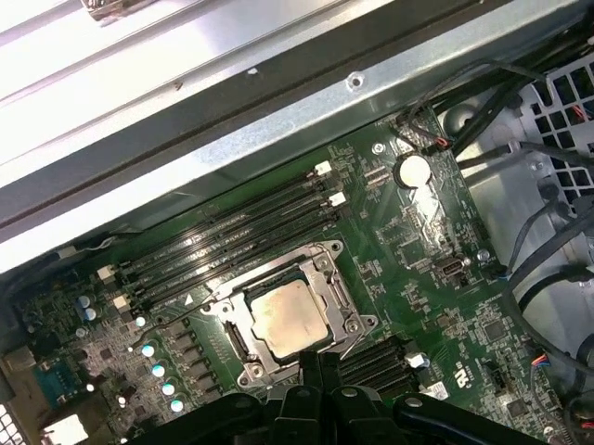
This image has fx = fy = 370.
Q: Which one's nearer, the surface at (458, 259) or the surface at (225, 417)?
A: the surface at (225, 417)
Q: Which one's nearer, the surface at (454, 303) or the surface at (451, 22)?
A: the surface at (451, 22)
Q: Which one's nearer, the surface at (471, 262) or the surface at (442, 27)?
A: the surface at (442, 27)
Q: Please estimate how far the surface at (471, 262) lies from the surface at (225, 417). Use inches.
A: 7.9 inches
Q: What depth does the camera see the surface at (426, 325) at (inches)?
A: 9.8 inches
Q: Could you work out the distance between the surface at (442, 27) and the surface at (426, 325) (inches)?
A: 8.0 inches
